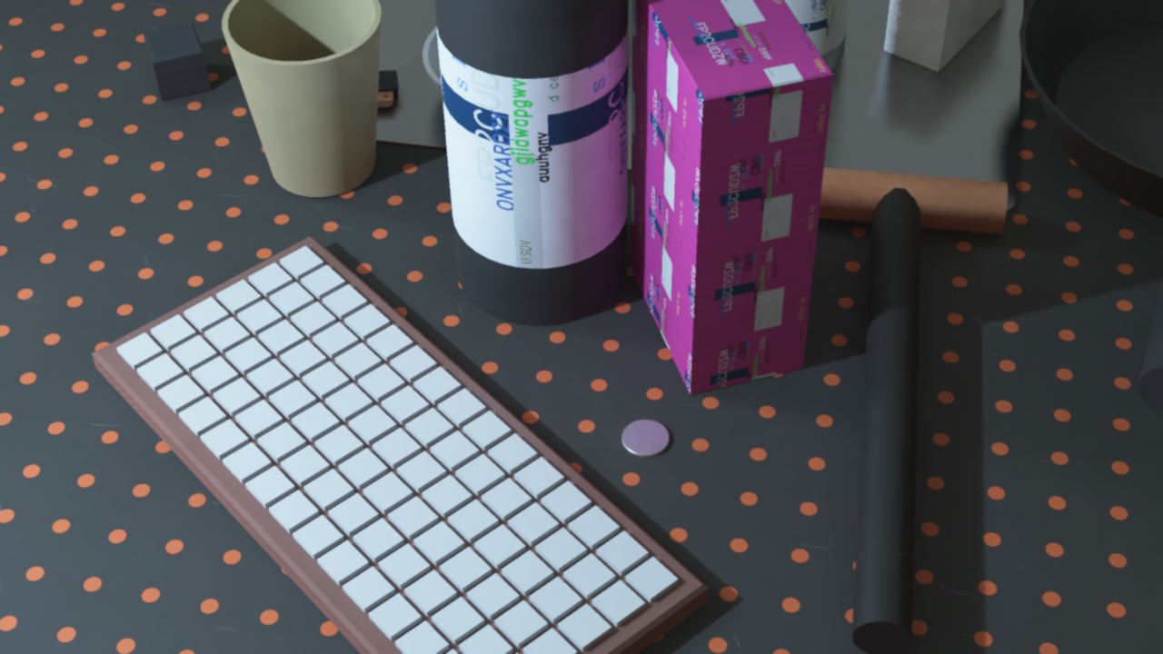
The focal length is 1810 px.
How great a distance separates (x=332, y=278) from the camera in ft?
2.995

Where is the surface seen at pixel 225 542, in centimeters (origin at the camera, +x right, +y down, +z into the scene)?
(-16.0, 9.7, 81.6)

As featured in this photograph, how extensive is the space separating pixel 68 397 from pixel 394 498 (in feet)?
0.606

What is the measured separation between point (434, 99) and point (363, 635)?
38.0cm

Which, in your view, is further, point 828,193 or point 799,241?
point 828,193

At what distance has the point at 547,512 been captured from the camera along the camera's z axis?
31.80 inches

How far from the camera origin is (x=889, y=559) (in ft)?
2.525

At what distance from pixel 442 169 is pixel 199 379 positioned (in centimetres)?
20.4

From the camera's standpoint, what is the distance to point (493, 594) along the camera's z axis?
0.773 m

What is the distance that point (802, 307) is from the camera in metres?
0.856

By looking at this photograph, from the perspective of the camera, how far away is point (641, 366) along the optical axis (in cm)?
89.0

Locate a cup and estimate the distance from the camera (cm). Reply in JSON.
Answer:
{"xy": [310, 97], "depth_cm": 92.1}

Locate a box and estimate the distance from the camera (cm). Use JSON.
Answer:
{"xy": [727, 182], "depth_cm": 78.5}

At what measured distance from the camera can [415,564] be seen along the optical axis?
78.5cm

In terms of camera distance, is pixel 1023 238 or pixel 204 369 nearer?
pixel 204 369

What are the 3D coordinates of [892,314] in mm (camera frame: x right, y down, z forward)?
(150, -6, 874)

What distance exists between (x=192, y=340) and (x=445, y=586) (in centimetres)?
20.0

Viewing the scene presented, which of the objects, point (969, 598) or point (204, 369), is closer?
point (969, 598)

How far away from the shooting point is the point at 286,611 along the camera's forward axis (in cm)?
78.9
